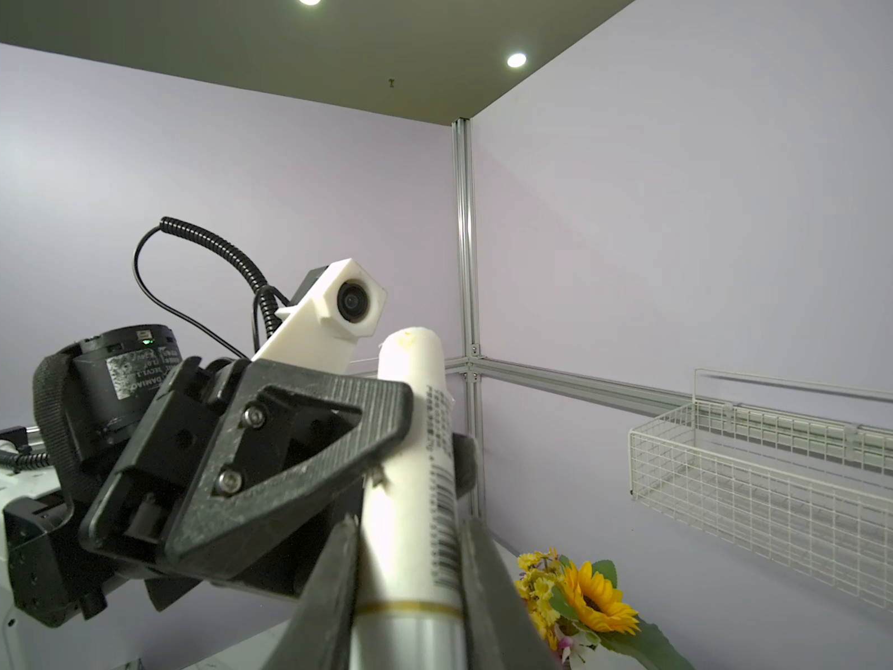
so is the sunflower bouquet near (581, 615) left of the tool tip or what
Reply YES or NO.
NO
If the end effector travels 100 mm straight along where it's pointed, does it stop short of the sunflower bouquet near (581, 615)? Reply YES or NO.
YES
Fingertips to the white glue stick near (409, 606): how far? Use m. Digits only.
0.024
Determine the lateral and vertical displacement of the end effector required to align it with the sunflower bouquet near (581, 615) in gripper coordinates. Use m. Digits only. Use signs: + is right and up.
0.165, -0.298
